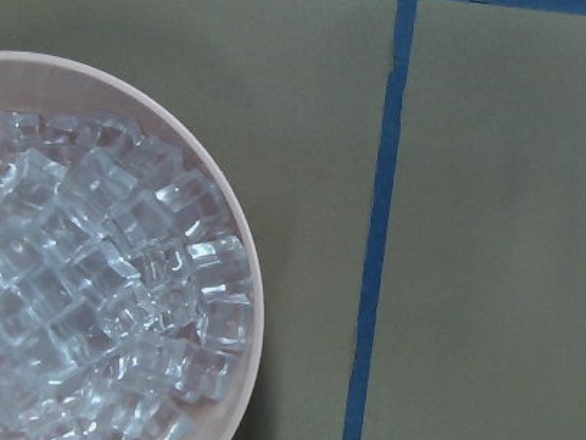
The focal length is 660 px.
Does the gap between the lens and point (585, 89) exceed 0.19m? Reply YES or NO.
YES
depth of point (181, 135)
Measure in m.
0.267m
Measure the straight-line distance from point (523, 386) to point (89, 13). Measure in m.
0.304m
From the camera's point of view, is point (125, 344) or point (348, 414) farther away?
Point (348, 414)
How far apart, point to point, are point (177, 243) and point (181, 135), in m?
0.059m
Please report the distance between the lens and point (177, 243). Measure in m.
0.305m
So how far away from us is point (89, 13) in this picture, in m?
0.368m
